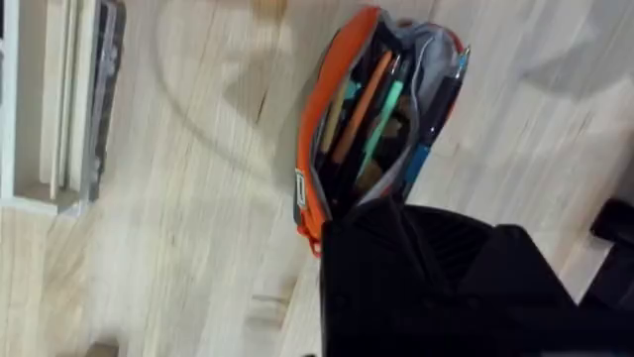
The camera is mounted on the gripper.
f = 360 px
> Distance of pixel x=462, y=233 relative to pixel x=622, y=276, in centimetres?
42.1 centimetres
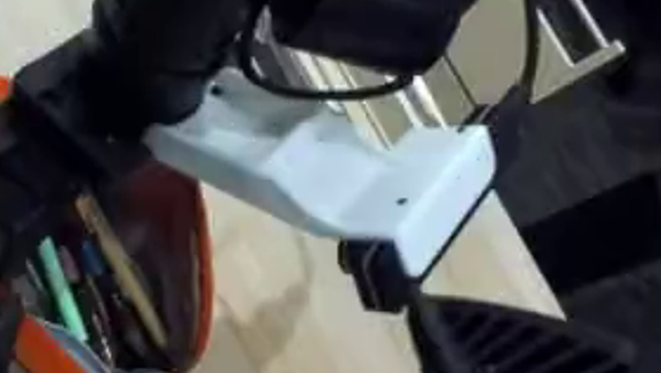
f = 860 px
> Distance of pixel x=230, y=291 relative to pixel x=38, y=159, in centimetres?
25.8 centimetres
